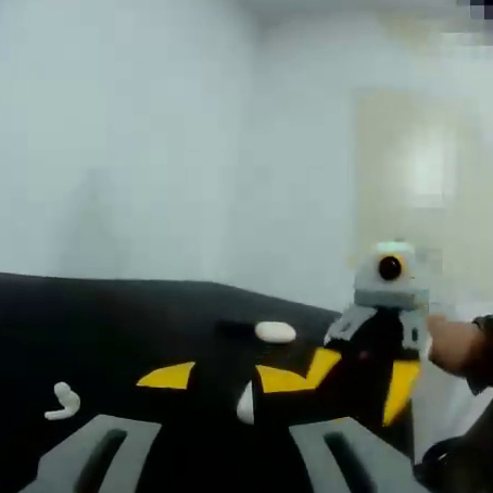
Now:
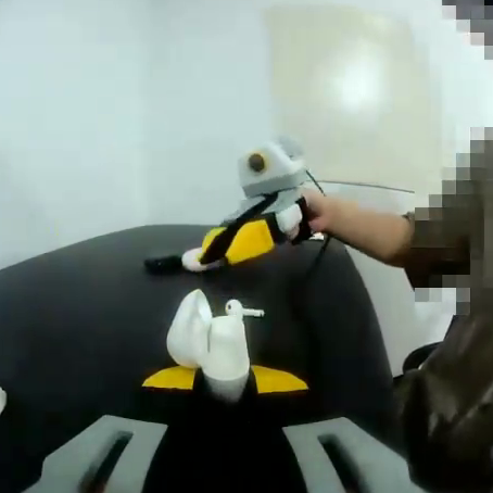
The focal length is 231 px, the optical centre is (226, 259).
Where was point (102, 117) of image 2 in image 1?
[186, 173]
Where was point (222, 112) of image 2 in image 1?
[295, 189]
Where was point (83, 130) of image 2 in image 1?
[167, 181]
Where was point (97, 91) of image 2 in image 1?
[184, 147]
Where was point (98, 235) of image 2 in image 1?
[162, 279]
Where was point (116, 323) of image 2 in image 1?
[160, 358]
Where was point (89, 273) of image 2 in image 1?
[147, 311]
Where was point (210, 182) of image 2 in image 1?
[275, 256]
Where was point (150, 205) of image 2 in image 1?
[216, 265]
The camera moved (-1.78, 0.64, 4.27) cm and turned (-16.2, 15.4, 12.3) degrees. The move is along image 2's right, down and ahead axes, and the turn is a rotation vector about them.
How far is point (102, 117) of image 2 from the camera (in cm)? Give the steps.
Match in image 1: (186, 173)
Lens distortion: too large to triangulate
Estimated depth ≈ 53.0 cm
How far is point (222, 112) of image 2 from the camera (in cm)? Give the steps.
Match in image 1: (295, 189)
Lens distortion: too large to triangulate
Estimated depth ≈ 68.4 cm
